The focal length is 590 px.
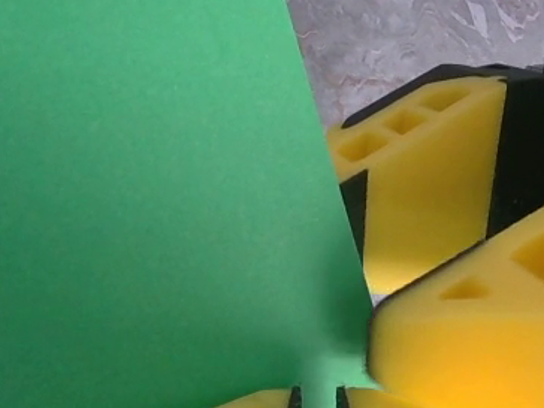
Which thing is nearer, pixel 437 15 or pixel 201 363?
pixel 201 363

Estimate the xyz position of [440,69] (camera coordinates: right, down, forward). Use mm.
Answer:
(44, -35, 149)

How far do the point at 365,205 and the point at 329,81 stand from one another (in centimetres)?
12.2

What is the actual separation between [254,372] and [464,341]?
0.03 m

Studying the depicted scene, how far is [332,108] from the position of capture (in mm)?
235

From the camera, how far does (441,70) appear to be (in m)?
0.15

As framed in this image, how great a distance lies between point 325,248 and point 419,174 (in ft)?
0.16

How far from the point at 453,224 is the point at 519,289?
5.8 centimetres

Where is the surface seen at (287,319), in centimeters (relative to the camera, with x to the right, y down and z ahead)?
(0.2, 1.7, 8.7)

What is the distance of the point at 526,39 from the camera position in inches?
17.85

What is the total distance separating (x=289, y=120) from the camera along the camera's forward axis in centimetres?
8.1

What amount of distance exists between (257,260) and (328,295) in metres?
0.01

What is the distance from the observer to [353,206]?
0.395 ft

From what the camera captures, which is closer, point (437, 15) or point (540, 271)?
point (540, 271)

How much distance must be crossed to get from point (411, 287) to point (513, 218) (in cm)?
7.2

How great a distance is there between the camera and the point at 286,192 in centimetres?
8.3

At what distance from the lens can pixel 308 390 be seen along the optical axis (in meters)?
0.09

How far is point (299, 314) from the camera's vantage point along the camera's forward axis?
0.288 feet

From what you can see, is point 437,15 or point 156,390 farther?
point 437,15

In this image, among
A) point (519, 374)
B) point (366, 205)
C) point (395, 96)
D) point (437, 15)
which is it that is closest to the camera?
point (519, 374)

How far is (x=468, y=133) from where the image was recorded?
0.13m

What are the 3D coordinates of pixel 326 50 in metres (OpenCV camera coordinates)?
(0.022, -0.061, 0.232)

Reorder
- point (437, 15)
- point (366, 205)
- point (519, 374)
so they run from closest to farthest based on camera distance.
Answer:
1. point (519, 374)
2. point (366, 205)
3. point (437, 15)
